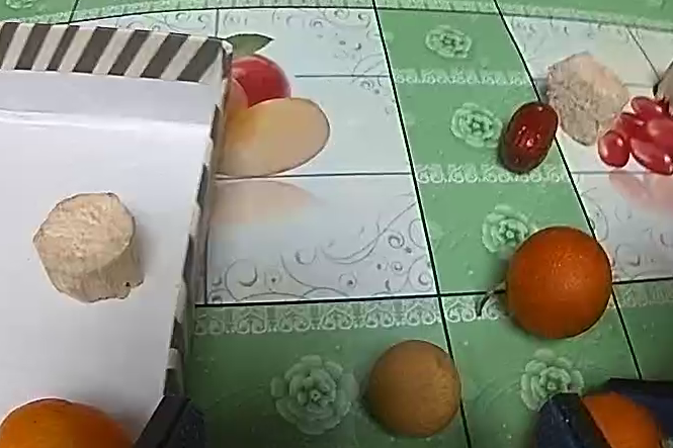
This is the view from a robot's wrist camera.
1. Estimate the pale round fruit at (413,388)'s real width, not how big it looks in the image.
Best guess: 23 millimetres.
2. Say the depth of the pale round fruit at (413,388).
That's 148 millimetres.
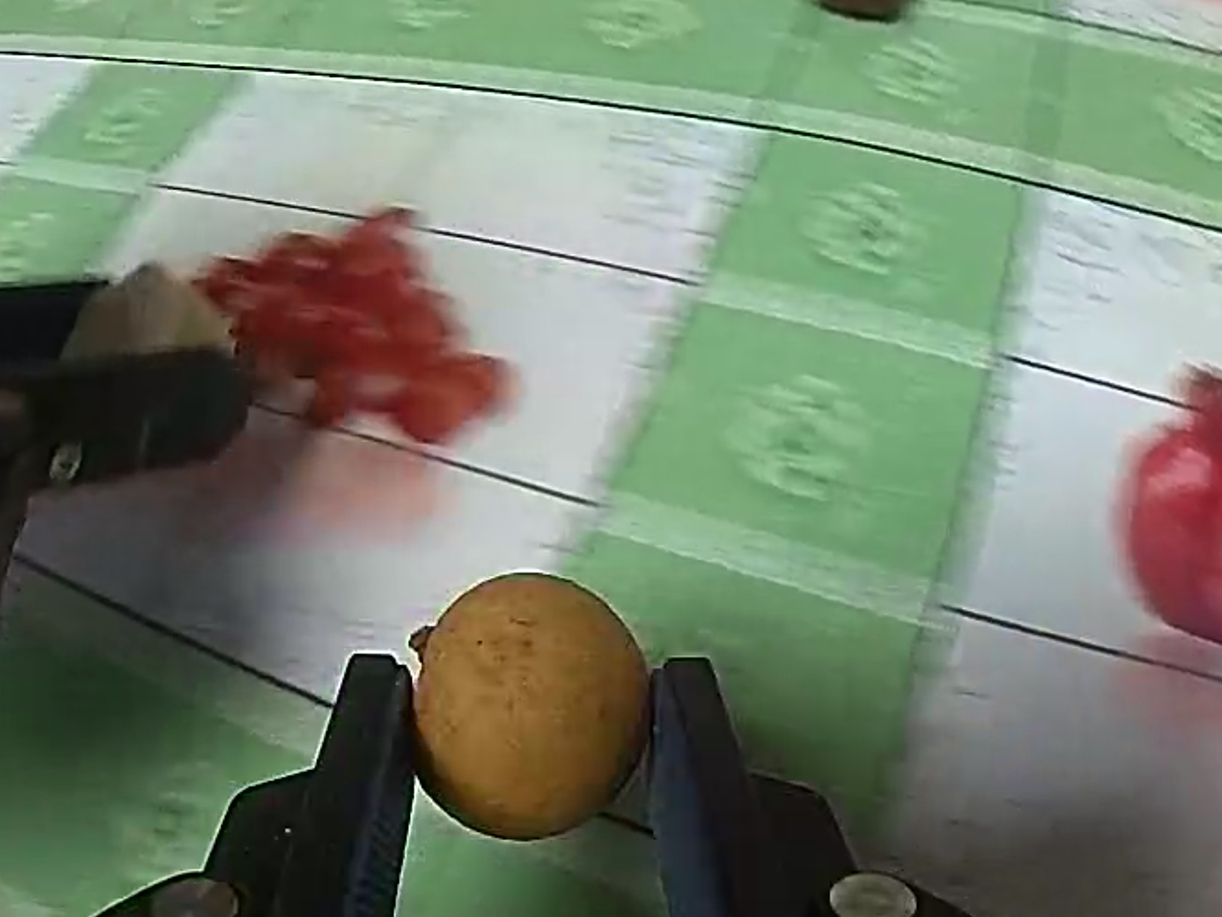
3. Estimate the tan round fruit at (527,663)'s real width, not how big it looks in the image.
Best guess: 24 millimetres.
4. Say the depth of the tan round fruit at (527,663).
That's 112 millimetres.
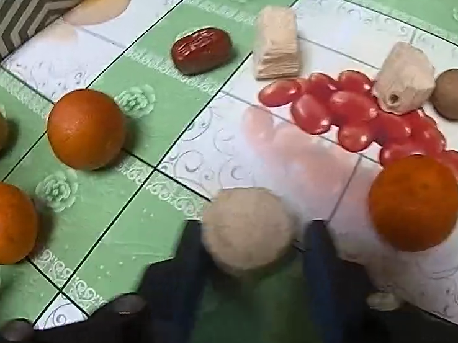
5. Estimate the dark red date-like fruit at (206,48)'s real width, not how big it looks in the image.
Best guess: 19 millimetres.
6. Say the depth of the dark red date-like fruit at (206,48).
That's 166 millimetres.
